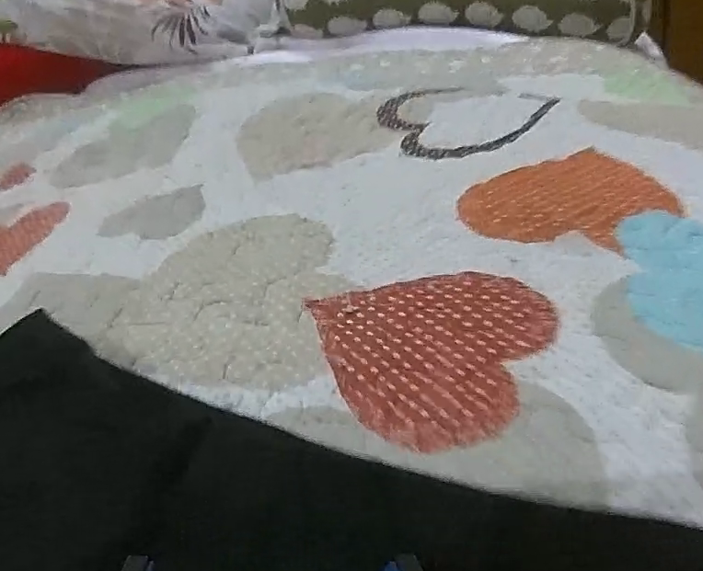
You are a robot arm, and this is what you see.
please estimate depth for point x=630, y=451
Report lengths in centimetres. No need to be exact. Approximately 16 centimetres.
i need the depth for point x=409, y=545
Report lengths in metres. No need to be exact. About 0.13 metres.
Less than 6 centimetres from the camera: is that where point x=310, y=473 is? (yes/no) no
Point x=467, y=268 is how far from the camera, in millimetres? Its depth is about 241 millimetres.
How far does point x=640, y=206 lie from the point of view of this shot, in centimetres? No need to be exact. I'd say 26 centimetres.
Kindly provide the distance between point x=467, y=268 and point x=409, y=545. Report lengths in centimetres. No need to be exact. 14 centimetres or so.
